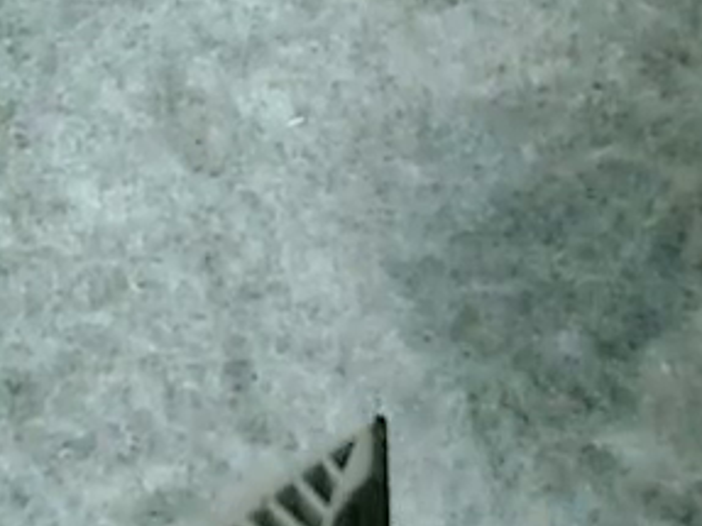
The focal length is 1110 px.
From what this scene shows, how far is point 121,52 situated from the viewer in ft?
0.487

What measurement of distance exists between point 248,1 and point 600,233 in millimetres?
54

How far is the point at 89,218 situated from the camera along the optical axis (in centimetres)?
15.0

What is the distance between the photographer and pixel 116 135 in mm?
149

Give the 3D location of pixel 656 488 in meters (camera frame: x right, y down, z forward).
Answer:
(0.037, 0.028, 0.134)

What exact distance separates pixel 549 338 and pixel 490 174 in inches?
0.86

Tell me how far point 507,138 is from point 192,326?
0.047 meters

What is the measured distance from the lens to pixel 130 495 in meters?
0.149

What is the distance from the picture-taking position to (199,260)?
5.76 inches

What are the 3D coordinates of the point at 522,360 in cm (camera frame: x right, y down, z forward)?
(2.1, 1.2, 13.7)

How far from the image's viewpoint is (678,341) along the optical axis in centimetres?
13.3

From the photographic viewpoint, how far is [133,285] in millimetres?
148

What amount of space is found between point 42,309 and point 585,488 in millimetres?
74

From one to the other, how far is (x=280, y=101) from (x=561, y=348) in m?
0.048

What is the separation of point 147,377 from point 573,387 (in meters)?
0.055

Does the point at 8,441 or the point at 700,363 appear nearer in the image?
the point at 700,363

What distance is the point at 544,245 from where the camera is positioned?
136mm

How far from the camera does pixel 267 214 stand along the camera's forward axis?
14.4 centimetres

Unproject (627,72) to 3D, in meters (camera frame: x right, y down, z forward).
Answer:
(0.034, -0.024, 0.134)
